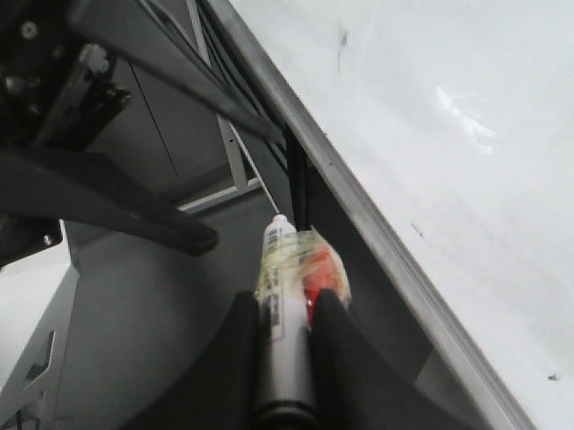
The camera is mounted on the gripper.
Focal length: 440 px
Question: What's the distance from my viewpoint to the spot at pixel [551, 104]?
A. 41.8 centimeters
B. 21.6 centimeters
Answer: B

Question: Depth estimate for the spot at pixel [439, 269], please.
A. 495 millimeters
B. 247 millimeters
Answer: B

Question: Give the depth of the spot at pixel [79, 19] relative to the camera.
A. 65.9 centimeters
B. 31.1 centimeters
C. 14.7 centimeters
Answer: C

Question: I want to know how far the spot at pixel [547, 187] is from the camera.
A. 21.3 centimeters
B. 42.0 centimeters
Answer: A

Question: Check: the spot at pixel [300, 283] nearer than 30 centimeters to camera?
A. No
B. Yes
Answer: B

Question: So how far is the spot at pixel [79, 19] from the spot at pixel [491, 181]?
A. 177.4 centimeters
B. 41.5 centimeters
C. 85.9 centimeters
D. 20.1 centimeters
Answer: D

